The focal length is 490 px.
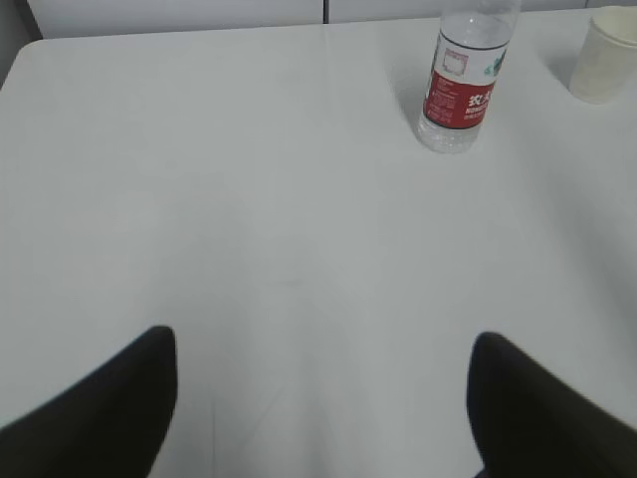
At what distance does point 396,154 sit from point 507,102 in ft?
0.505

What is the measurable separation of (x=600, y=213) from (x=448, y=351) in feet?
0.658

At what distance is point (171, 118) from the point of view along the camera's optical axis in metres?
0.511

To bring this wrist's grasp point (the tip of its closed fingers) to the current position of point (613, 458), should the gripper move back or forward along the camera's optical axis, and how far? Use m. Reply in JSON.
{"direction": "back", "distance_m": 0.050}

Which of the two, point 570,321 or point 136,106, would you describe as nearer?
point 570,321

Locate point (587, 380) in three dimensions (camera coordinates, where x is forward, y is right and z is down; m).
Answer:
(0.333, 0.181, 0.106)

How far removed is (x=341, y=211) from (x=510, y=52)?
33.5 cm

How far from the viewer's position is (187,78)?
1.830ft

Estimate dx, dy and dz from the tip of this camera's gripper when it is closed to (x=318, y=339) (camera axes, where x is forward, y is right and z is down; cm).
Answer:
(23.0, -0.2, 5.2)

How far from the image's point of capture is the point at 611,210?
1.418 ft

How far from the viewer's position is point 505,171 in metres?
0.464

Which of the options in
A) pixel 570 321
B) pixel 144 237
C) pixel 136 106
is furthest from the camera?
pixel 136 106

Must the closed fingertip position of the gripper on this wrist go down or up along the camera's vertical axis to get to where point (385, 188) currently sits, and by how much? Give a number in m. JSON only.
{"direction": "up", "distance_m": 0.063}

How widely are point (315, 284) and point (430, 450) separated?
0.140 m

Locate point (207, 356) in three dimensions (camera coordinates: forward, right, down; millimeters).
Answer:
(342, -77, 93)

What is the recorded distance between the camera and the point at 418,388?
1.079ft

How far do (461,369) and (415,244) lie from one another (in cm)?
10.9

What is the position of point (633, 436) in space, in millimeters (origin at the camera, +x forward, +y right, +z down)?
(77, 49, 33)

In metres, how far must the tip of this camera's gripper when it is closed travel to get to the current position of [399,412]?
0.224

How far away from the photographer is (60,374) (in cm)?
33.3

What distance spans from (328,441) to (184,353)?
0.116 meters

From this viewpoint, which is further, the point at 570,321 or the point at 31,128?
the point at 31,128

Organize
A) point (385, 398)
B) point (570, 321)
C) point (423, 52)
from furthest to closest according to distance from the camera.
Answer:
point (423, 52), point (570, 321), point (385, 398)

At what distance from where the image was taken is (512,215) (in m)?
0.428

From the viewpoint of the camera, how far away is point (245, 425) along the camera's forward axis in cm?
31.2

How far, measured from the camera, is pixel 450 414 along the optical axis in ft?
1.043

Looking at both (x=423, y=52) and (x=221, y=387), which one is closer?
(x=221, y=387)
